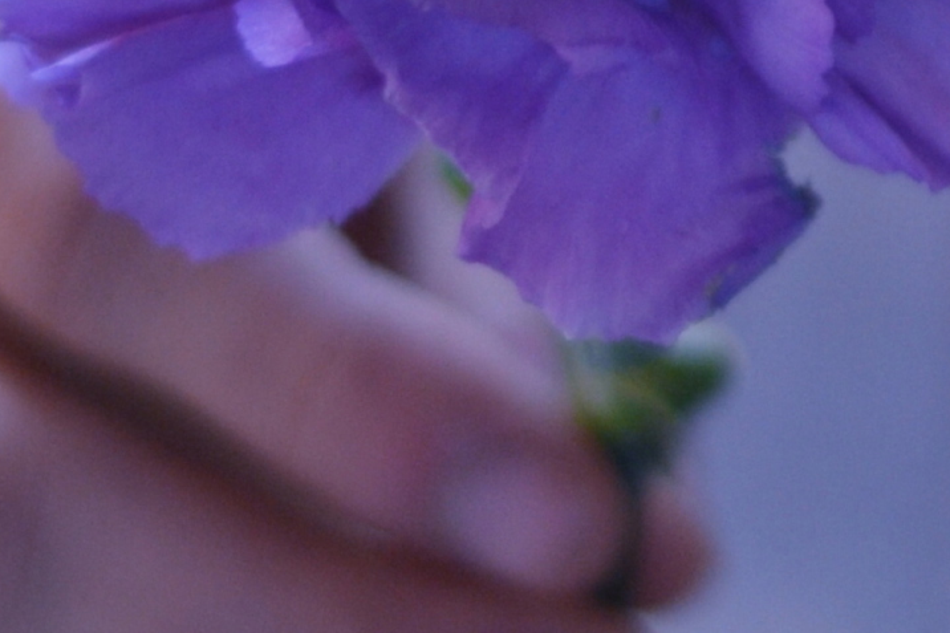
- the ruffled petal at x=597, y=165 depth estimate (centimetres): 20.6
